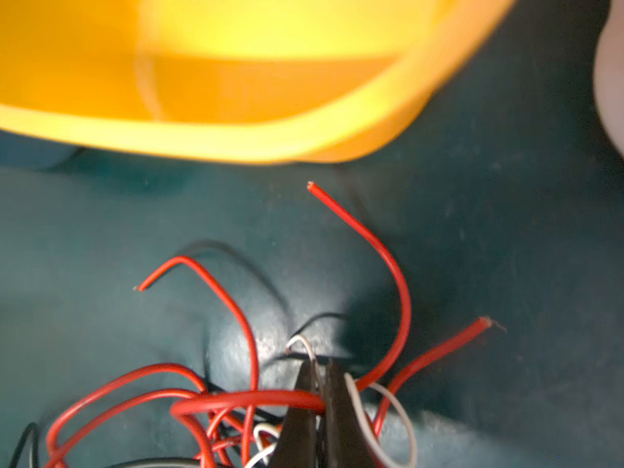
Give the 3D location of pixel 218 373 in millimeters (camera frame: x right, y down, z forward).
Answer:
(-46, 64, 134)

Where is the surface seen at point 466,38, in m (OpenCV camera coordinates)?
(0.025, -0.029, 0.040)

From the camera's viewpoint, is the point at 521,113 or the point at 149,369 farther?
the point at 149,369

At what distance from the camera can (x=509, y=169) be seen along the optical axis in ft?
0.305

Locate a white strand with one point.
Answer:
(307, 344)

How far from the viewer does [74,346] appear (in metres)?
0.165

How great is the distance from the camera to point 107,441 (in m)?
0.159

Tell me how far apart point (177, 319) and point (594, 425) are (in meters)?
0.176

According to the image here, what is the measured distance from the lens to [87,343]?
0.530 ft

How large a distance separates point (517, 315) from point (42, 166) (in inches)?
9.24

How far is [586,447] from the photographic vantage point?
0.293 ft

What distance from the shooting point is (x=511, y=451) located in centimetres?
9.6

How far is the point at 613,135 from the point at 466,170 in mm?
40

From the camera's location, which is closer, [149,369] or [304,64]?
[304,64]

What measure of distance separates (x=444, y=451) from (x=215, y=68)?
0.604 ft

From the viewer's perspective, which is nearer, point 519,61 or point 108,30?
point 519,61

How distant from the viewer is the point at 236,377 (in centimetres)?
13.1

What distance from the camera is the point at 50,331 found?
0.171 metres
